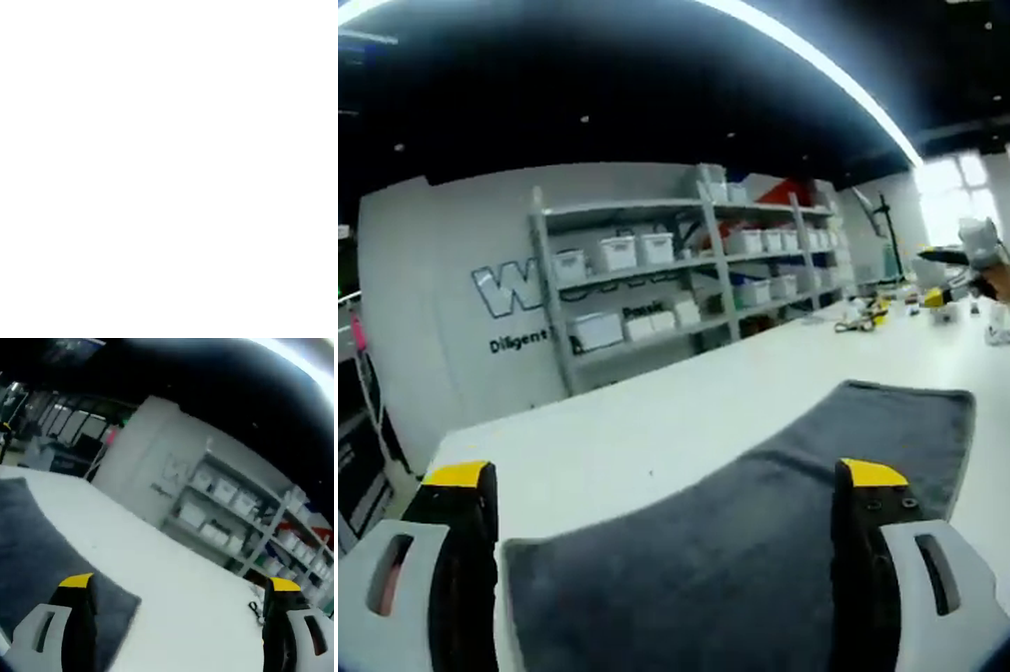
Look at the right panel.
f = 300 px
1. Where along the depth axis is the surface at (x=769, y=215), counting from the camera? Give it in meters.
Looks like 3.45 m.
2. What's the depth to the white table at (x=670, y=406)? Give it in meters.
Depth: 0.73 m.
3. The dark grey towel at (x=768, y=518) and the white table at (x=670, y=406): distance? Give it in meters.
My estimate is 0.47 m.
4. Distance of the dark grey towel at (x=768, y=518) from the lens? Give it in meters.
0.28 m or so.
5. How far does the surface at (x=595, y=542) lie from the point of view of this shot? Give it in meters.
Around 0.29 m.
